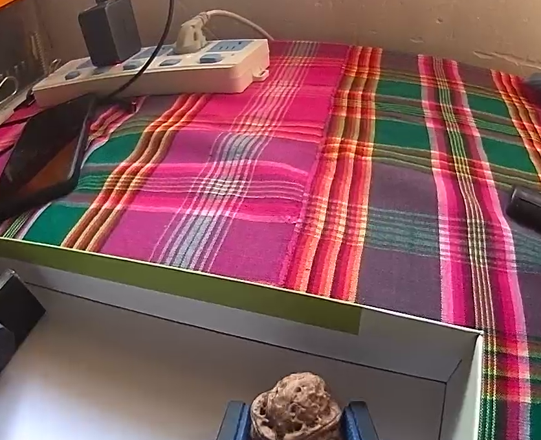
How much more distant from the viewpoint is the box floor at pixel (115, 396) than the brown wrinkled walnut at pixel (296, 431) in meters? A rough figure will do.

0.04

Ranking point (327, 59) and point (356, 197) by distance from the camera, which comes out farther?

point (327, 59)

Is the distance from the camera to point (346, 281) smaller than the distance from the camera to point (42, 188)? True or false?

true

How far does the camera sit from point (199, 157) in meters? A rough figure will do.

0.25

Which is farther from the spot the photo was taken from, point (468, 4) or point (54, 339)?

point (468, 4)

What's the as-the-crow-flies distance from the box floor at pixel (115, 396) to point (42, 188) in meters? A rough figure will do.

0.17

